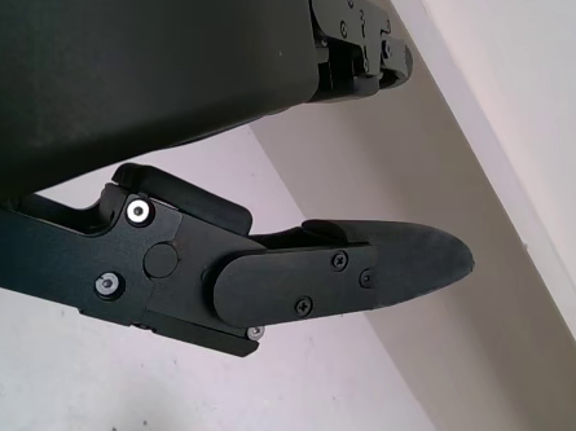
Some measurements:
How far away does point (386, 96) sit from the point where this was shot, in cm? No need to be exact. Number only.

63

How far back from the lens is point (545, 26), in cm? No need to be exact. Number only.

60

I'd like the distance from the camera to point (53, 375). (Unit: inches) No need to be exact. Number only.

10

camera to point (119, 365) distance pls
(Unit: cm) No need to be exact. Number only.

29

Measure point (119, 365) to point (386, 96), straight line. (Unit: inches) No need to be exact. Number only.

18

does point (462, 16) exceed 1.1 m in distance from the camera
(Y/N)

N

